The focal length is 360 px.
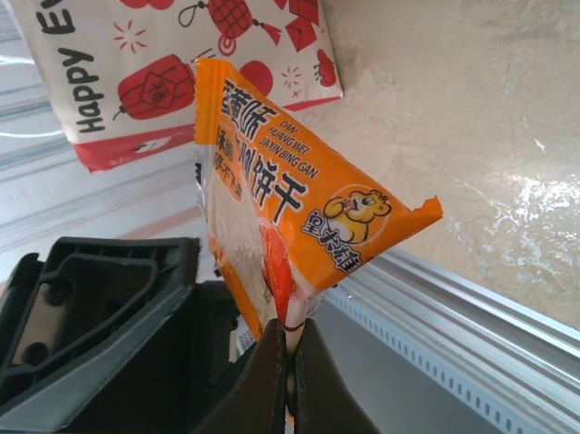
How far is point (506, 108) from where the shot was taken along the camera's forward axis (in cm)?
25.1

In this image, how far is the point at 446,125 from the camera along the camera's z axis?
29.7 cm

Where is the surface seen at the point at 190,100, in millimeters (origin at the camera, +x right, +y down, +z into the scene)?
(-83, -97, 299)

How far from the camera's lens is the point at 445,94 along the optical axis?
28.6 centimetres

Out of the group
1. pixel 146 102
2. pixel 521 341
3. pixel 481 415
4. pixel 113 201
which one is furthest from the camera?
pixel 113 201

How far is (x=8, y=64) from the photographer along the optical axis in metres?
0.587

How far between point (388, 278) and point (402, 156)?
0.169 meters

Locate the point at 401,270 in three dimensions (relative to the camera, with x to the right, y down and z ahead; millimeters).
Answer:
(130, 63, 424)

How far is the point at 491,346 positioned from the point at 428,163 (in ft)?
0.625

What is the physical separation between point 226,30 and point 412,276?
1.024ft

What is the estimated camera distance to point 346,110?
1.286ft

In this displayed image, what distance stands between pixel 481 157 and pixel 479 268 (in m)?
0.104

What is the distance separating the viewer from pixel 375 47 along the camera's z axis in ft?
1.065

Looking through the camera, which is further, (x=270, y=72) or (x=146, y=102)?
(x=270, y=72)

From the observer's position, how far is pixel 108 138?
0.952ft

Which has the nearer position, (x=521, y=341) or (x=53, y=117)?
(x=521, y=341)

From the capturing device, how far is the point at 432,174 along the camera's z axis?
0.328 m

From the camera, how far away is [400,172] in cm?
36.2

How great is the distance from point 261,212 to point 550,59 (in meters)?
0.231

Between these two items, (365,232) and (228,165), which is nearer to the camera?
(365,232)

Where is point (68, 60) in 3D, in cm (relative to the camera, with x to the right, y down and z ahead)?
(-14.8, -10.5, 23.8)

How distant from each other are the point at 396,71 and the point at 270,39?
11.4 cm

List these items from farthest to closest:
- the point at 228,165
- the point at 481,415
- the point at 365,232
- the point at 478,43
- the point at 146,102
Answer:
the point at 481,415
the point at 146,102
the point at 478,43
the point at 228,165
the point at 365,232
